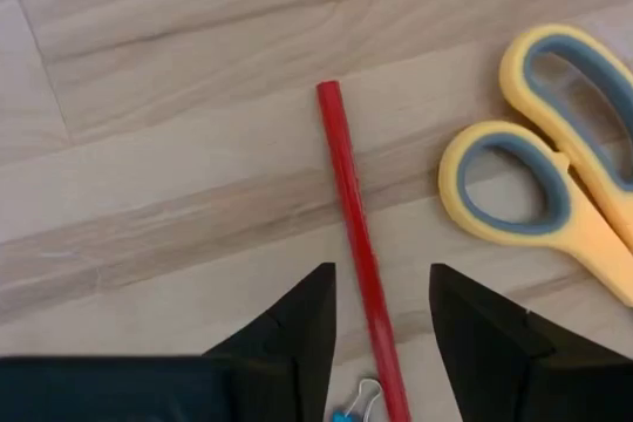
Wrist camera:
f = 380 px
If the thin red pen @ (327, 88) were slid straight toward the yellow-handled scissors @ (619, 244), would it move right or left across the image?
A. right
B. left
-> A. right
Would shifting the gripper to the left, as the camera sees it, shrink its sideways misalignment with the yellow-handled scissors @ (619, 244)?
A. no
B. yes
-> A. no
